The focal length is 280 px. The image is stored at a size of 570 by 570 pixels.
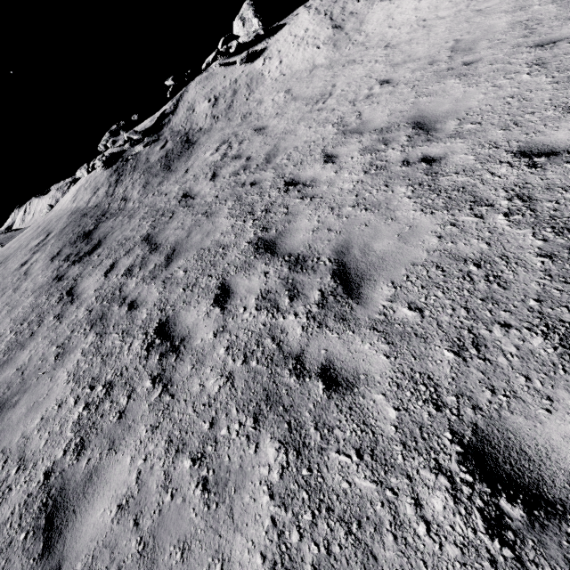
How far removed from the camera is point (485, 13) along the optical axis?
8453mm

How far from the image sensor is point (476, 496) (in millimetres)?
1833

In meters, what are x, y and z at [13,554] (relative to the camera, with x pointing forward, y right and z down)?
(2.71, -2.58, 2.56)

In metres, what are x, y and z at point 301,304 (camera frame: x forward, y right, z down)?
(3.65, 0.21, 0.24)

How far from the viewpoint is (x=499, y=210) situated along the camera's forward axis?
3.46m

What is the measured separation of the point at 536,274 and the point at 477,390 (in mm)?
1367

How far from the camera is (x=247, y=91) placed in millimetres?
14633

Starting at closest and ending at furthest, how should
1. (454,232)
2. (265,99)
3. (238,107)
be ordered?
(454,232)
(265,99)
(238,107)

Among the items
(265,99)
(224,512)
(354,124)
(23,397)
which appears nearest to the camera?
(224,512)

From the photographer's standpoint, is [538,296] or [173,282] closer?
[538,296]

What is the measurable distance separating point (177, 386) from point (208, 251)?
2936 millimetres

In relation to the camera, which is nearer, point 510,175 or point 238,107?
point 510,175

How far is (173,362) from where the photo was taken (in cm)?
377

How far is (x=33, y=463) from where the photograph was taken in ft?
11.2

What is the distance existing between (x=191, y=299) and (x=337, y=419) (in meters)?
3.08

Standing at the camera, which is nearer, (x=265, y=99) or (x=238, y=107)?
(x=265, y=99)

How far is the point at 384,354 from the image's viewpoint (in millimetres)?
2740

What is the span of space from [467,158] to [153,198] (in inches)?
373

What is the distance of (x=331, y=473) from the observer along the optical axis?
2.22 m

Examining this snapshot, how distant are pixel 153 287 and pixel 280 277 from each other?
2747 millimetres

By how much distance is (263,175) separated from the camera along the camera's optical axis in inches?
294

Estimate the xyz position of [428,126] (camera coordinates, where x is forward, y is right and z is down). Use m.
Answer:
(5.59, 2.82, -3.12)

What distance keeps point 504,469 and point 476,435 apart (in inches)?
9.2
